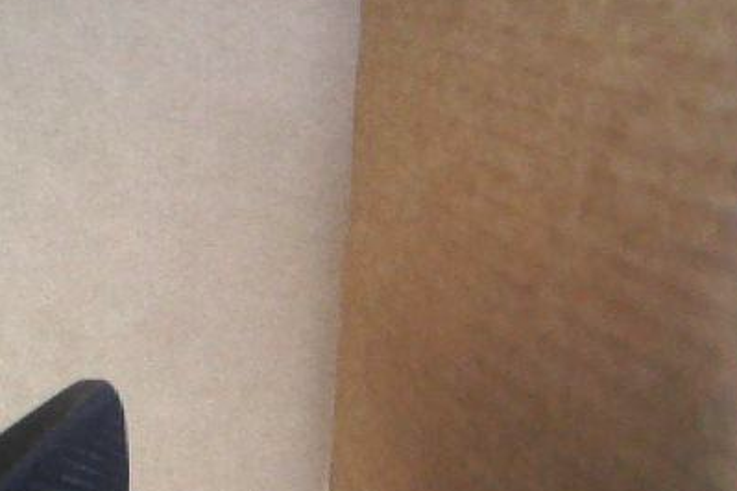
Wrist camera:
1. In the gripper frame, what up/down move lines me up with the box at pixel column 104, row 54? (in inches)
Move 1.3 in up.
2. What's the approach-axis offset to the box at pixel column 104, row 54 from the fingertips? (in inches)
About 4.0 in, forward only.
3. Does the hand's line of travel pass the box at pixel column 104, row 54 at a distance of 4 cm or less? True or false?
False.
